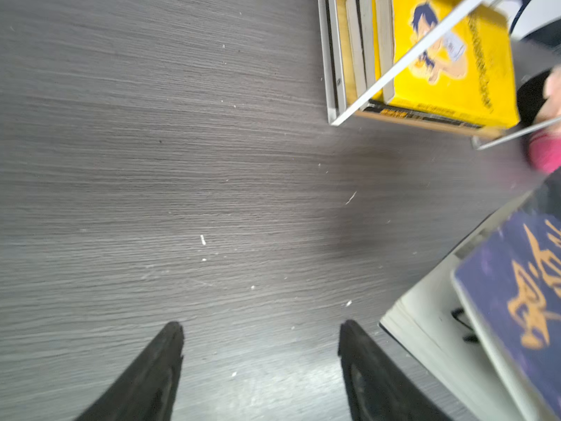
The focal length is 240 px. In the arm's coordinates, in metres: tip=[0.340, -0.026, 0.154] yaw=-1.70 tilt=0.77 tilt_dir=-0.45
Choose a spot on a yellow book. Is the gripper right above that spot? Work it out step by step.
Yellow book: at (458, 83)
Where the gripper would land: (214, 298)
Gap right in the picture ≈ 0.273 m
Gap up in the picture ≈ 0.225 m
Picture right, in the arm's axes = (cos(yaw), sin(yaw)) = (cos(-1.70), sin(-1.70)) = (-0.129, -0.992)
Picture up, in the arm's axes = (-sin(yaw), cos(yaw)) = (0.992, -0.129)
Move = gap right × picture right + gap up × picture up = 0.273 × (-0.129, -0.992) + 0.225 × (0.992, -0.129) = (0.188, -0.300) m
New position = tip + move = (0.340, -0.026) + (0.188, -0.300) = (0.528, -0.326) m
Distance to move = √(0.188² + (-0.300)²) = 0.354 m
Lined up (within 0.02 m)? 0.354 ≥ 0.02, so no
